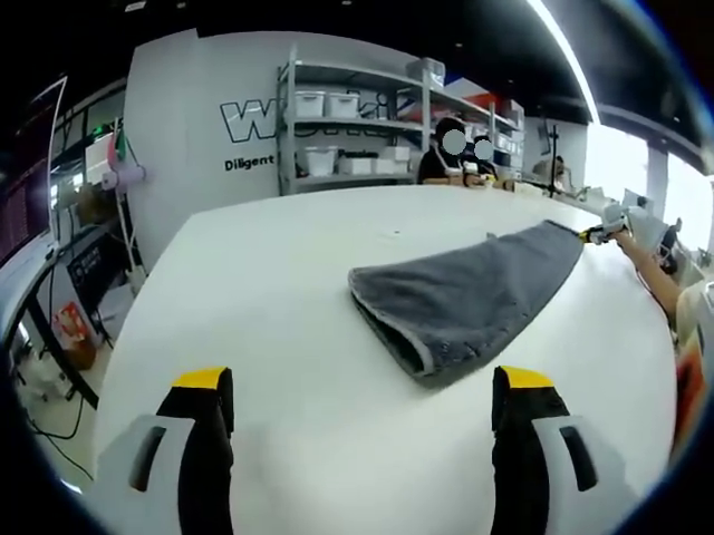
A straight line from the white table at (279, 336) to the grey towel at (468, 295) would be 20cm long.
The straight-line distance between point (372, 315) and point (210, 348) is 17cm.
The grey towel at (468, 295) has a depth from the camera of 24cm.
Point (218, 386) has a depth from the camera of 8cm.
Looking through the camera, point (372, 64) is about 223cm away.
